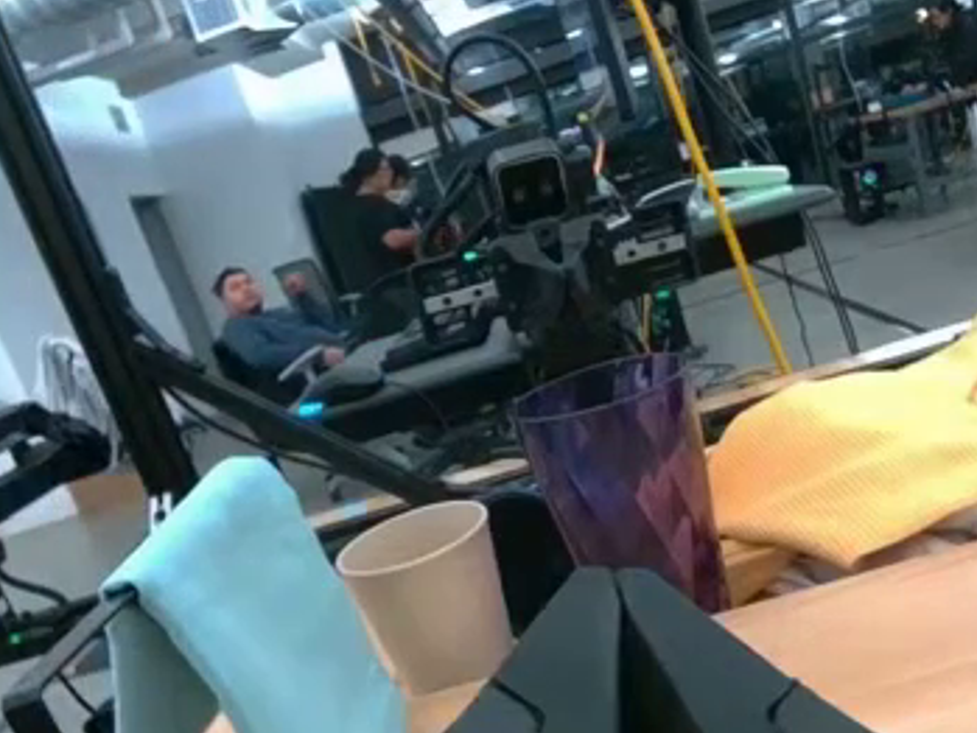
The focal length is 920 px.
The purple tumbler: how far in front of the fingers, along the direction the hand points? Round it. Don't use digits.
Eleven inches.
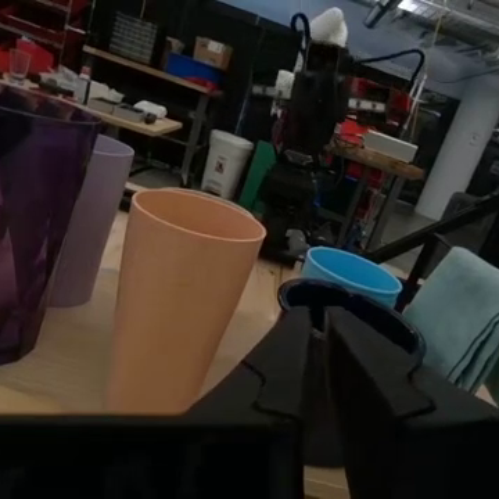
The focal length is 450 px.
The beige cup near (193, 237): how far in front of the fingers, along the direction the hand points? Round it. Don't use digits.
Five inches.
